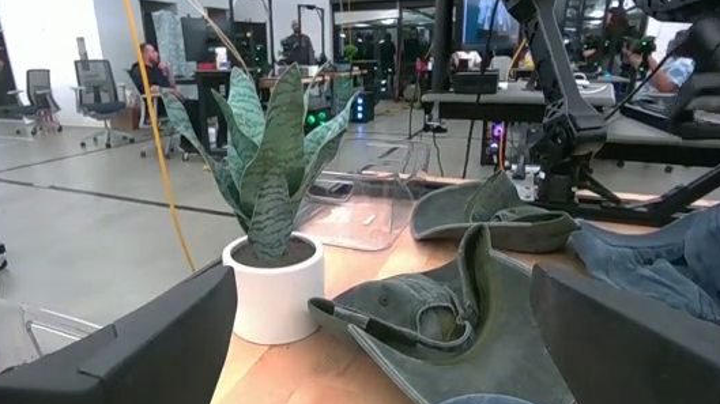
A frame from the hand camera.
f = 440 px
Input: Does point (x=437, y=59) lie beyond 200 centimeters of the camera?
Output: Nope.
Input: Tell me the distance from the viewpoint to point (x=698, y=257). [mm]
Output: 480 millimeters.
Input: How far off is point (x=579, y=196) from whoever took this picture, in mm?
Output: 762 millimeters.
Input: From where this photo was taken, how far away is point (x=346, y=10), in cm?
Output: 550.6 centimeters.
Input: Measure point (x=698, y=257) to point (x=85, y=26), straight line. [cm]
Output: 645.2 centimeters.
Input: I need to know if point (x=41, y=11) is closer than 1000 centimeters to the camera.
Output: Yep.
